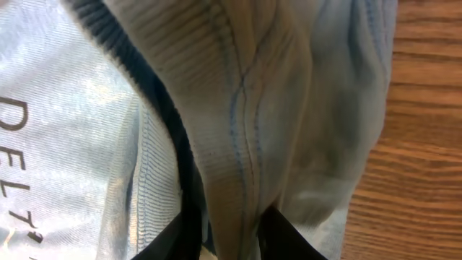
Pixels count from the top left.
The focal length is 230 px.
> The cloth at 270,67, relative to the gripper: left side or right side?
Right.
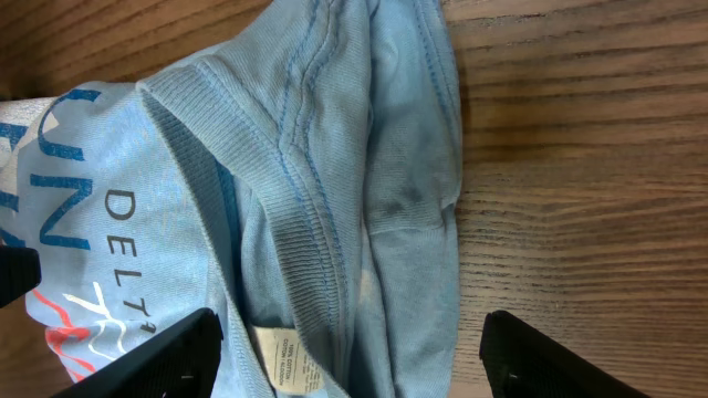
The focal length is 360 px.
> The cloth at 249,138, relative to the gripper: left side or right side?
Left.
